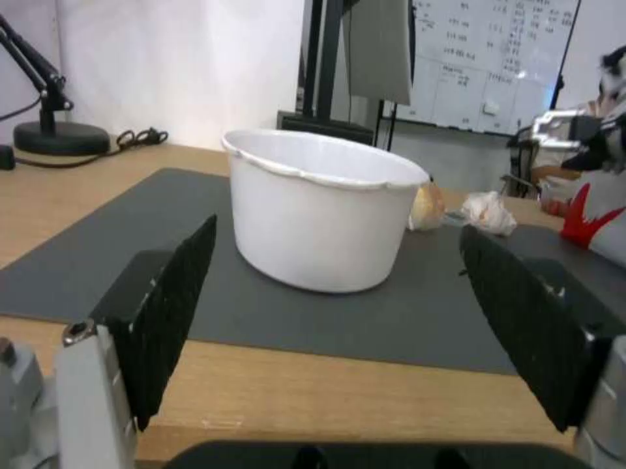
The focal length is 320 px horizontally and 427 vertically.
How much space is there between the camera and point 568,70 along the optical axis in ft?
9.361

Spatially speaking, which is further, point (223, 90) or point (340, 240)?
point (223, 90)

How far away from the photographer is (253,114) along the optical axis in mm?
770

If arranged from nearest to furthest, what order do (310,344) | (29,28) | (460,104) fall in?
(310,344)
(29,28)
(460,104)

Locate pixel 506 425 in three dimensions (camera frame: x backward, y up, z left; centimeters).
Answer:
(-21.1, -9.6, -13.1)

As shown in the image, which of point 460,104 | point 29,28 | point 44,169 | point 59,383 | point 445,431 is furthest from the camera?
point 460,104

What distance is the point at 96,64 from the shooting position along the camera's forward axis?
2.305 feet

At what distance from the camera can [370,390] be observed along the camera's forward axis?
0.719ft

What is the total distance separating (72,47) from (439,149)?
9.940 feet

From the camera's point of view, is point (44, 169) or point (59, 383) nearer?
point (59, 383)

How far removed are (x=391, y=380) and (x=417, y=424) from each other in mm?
31

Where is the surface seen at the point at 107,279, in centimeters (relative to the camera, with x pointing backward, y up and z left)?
(-27.2, -2.9, 17.8)

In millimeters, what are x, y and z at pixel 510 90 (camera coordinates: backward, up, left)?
(-2873, 1000, -1811)

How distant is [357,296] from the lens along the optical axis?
0.311 metres

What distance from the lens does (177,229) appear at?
14.63 inches

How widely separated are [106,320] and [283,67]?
749mm

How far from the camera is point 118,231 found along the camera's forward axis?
343 millimetres

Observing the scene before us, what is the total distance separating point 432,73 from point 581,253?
8.396 ft

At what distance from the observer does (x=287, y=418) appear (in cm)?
19.3

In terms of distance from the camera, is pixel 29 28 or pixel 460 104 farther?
pixel 460 104

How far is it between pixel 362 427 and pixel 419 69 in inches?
116.21

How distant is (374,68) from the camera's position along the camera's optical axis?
1847mm

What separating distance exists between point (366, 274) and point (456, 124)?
2.977m
